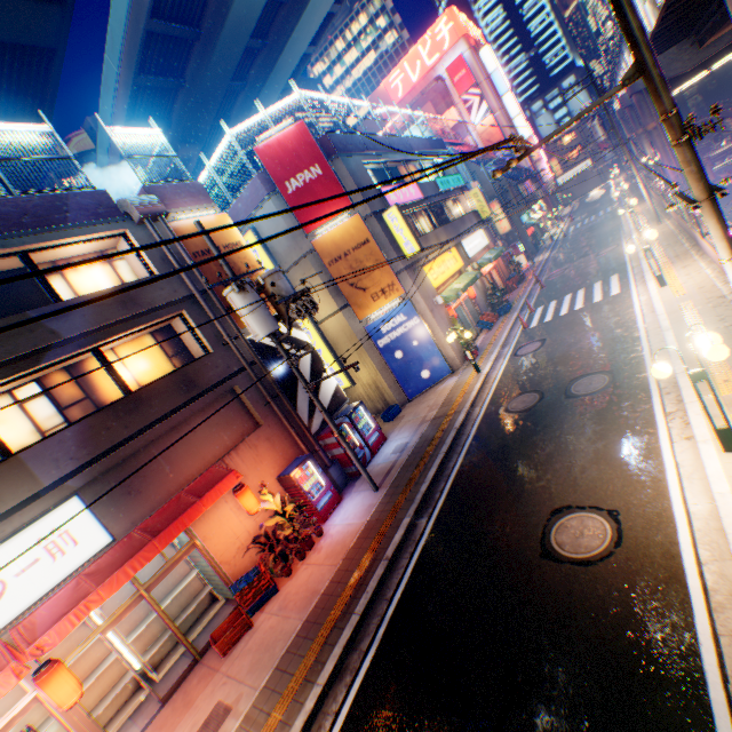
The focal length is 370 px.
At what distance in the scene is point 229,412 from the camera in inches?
486

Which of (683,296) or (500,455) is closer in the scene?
(500,455)

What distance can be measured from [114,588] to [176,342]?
24.3 feet

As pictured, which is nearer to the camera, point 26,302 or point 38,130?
point 26,302

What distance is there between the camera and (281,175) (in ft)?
54.1

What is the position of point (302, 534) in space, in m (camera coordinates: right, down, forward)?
(-1.95, 5.19, 11.26)

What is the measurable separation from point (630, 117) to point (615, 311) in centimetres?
4121

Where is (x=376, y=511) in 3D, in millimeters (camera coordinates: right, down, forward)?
(327, 4392, 11023)

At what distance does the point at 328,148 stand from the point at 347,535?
53.4 ft

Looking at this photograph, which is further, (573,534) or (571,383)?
(571,383)

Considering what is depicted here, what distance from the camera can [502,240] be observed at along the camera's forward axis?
3738 cm

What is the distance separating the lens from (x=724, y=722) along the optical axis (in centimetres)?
388

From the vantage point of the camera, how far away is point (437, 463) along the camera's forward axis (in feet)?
37.8

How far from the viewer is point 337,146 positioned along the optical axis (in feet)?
56.3

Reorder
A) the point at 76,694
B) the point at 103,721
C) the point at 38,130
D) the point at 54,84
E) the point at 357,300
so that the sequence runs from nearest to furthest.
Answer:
1. the point at 76,694
2. the point at 103,721
3. the point at 38,130
4. the point at 357,300
5. the point at 54,84

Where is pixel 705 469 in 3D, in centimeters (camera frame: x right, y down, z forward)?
(583, 178, 630)

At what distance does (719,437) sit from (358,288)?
13.8 metres

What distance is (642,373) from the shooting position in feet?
33.1

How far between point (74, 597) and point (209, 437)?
15.8 feet

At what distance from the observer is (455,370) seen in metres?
18.8

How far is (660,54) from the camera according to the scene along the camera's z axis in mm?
28594

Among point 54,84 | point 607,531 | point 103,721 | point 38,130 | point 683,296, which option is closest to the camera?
point 607,531

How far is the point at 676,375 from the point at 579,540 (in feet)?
16.9
